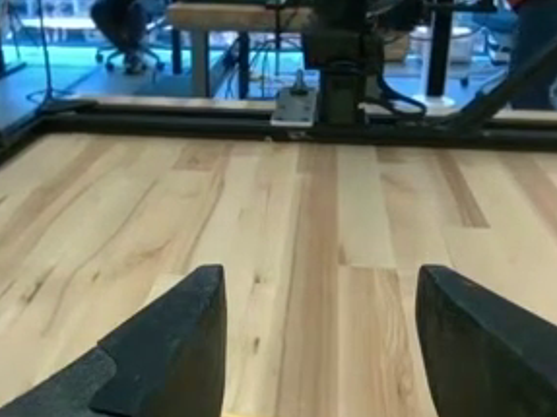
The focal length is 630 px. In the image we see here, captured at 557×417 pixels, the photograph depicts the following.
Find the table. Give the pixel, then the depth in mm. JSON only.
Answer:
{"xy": [491, 183], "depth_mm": 646}

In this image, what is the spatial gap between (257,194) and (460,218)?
0.190 meters

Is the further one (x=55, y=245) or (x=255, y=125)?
(x=255, y=125)

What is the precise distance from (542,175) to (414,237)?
8.69 inches

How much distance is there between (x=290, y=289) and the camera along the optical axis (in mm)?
452

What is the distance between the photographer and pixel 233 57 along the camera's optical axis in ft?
9.582

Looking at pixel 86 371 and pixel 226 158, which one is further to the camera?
pixel 226 158

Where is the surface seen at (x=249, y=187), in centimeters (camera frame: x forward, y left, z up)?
(62.4, 2.9, 2.2)

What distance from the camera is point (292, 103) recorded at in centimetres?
81.8

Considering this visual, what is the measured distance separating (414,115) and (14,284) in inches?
20.40

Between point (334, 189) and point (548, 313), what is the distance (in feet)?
0.813

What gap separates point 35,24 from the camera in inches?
159.45

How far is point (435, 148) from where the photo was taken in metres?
0.742

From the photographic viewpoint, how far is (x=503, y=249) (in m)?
0.515

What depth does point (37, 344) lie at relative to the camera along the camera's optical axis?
387mm

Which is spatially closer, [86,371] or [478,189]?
[86,371]

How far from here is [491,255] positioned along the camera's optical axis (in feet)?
1.654

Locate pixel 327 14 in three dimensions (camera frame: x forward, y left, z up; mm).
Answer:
(688, -53, 214)
